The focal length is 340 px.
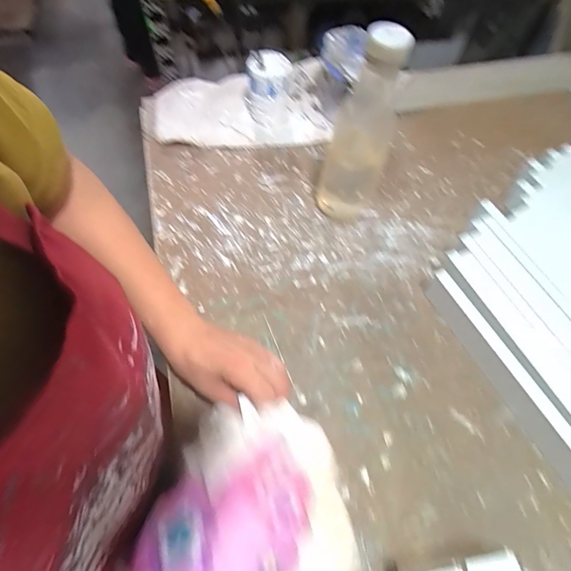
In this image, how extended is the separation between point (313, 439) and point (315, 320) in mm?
162

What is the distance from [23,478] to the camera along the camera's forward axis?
0.482 feet

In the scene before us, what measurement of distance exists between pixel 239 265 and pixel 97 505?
297 millimetres

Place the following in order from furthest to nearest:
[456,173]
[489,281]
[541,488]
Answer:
[456,173] > [489,281] > [541,488]

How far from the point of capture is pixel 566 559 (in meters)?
0.31

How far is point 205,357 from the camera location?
0.31 metres

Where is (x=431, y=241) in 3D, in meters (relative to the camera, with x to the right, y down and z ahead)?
(0.208, -0.063, 0.485)

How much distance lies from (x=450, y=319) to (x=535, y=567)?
24.1 cm

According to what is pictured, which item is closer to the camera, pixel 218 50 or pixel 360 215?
pixel 360 215

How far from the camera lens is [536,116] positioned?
660 mm

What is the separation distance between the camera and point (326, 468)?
274 mm

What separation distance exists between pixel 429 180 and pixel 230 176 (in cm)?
31.9

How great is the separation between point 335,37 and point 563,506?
0.69 m

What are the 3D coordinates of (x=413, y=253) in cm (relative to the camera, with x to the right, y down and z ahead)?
(17.8, -4.5, 47.4)

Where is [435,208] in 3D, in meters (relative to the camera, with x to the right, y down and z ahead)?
(0.229, -0.118, 0.520)

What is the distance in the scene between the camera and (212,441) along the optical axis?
0.25m

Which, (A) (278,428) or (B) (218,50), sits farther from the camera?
(B) (218,50)

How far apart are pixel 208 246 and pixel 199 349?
196 millimetres

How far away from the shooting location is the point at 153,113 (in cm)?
61.1

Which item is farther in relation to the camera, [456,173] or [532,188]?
[456,173]

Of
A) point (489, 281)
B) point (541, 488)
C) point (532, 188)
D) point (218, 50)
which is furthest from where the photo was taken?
point (218, 50)

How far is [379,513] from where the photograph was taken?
0.32 m

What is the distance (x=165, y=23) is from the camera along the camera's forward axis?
3.516 feet
